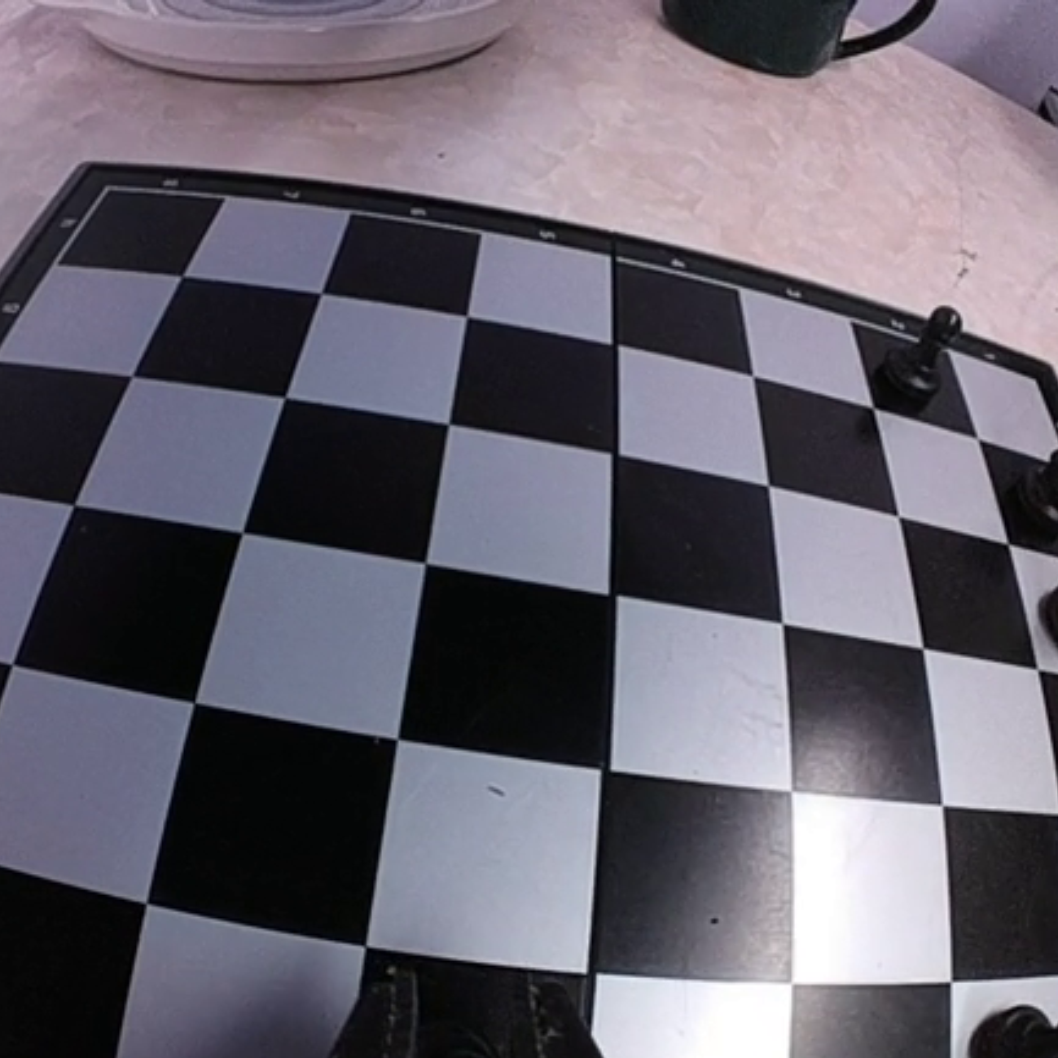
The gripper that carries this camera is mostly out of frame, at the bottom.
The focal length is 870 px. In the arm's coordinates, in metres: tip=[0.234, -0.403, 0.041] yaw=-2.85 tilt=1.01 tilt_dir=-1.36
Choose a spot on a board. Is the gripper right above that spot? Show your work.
Board: at (355, 585)
Spot straight below the gripper: (449, 1021)
Error right in the image ≈ -0.015 m
Error up in the image ≈ 0.068 m
Image right, in the arm's axes = (cos(yaw), sin(yaw)) = (cos(-2.85), sin(-2.85)) = (-0.958, -0.287)
Image up, in the arm's axes = (-sin(yaw), cos(yaw)) = (0.287, -0.958)
Move = error right × image right + error up × image up = -0.015 × (-0.958, -0.287) + 0.068 × (0.287, -0.958) = (0.034, -0.061) m
New position = tip + move = (0.234, -0.403) + (0.034, -0.061) = (0.268, -0.464) m
Distance to move = √(0.034² + (-0.061)²) = 0.070 m
Lined up (within 0.02 m)? 0.070 ≥ 0.02, so no
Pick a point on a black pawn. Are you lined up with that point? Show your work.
Black pawn: at (1017, 1049)
Spot straight below the gripper: (449, 1021)
Error right in the image ≈ 0.092 m
Error up in the image ≈ -0.017 m
Image right, in the arm's axes = (cos(yaw), sin(yaw)) = (cos(-2.85), sin(-2.85)) = (-0.958, -0.287)
Image up, in the arm's axes = (-sin(yaw), cos(yaw)) = (0.287, -0.958)
Move = error right × image right + error up × image up = 0.092 × (-0.958, -0.287) + (-0.017) × (0.287, -0.958) = (-0.093, -0.010) m
New position = tip + move = (0.234, -0.403) + (-0.093, -0.010) = (0.141, -0.413) m
Distance to move = √((-0.093)² + (-0.010)²) = 0.094 m
Lined up (within 0.02 m)? 0.094 ≥ 0.02, so no
